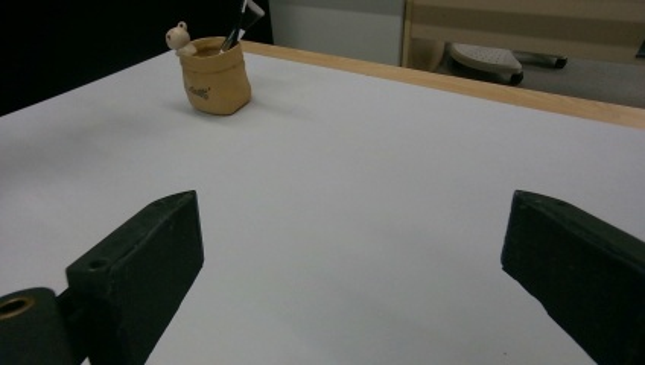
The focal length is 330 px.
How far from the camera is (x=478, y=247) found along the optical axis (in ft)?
0.798

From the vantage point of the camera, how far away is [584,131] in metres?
0.344

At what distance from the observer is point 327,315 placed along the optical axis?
0.212 meters

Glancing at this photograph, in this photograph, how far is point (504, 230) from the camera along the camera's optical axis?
25.4 cm

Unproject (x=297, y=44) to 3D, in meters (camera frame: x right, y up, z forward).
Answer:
(-0.131, 0.735, 1.765)

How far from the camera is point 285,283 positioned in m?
0.232

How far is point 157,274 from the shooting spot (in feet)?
0.226

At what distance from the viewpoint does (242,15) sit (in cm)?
37.6

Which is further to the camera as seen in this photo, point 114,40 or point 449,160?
point 114,40

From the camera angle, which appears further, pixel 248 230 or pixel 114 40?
pixel 114 40

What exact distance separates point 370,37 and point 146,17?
3.065ft

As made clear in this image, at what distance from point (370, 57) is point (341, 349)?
1.590 m

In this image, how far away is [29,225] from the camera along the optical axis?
0.960 feet

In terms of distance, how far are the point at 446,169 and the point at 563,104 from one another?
0.244 metres

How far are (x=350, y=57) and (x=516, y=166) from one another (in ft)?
4.863

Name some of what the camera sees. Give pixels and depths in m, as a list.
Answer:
- holder [213,73]: 0.387 m

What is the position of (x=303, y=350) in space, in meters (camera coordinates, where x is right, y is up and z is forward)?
(-0.011, -0.100, 0.196)

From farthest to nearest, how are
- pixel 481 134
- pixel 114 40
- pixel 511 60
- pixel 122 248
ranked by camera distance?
pixel 511 60 > pixel 114 40 > pixel 481 134 > pixel 122 248
